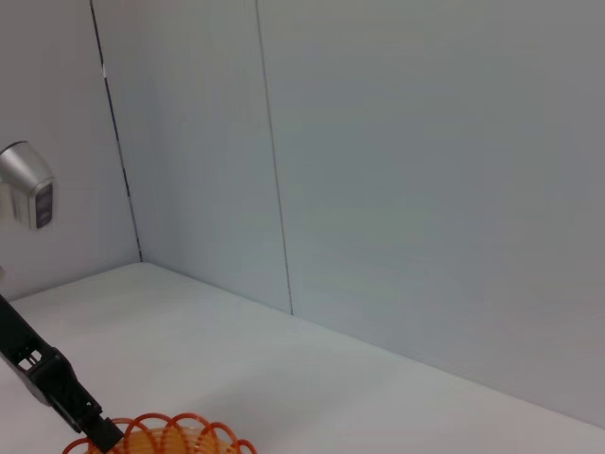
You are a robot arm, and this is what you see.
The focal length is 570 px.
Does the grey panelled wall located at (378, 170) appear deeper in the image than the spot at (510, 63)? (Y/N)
Y
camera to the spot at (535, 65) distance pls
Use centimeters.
40.1 cm
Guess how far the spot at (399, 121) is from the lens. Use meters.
0.497 m
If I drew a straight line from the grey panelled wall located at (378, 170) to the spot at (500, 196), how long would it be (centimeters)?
12.1 cm
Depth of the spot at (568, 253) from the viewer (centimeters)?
42.0 cm
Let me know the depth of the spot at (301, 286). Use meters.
0.656 m
